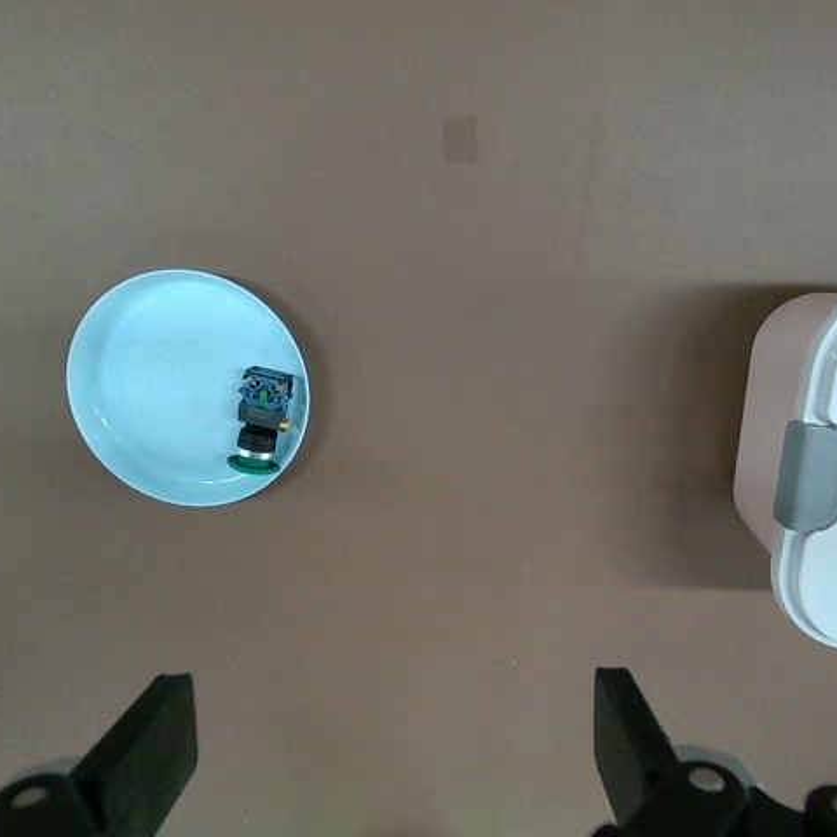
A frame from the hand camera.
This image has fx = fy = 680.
- forward distance from the jaw tips along the gripper's axis to the small blue switch seen at 264,421 (centimetres): 35.0
- forward distance from the jaw tips along the gripper's axis to the blue plate seen at 159,393 (centimetres): 37.4
- shift to point the fingers at the small blue switch seen at 264,421 (centimetres; count right and down as positive): -12.4, -3.5
- horizontal and vertical gripper correction for the blue plate seen at 159,393 (centimetres; count right and down as positive): -21.3, -5.6
